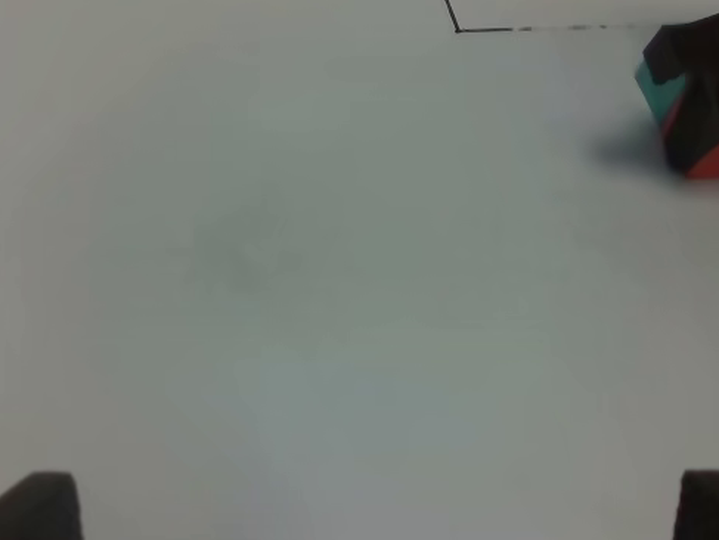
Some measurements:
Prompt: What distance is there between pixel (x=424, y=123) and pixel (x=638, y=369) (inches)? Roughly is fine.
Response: It's about 6 inches.

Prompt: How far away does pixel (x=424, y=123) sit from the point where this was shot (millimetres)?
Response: It's about 448 millimetres away.

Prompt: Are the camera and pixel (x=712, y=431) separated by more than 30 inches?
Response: no

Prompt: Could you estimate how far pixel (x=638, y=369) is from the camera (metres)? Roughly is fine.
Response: It's about 0.38 metres away.

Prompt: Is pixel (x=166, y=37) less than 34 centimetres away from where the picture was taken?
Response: no

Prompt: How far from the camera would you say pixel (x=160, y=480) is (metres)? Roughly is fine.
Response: I'd estimate 0.32 metres.

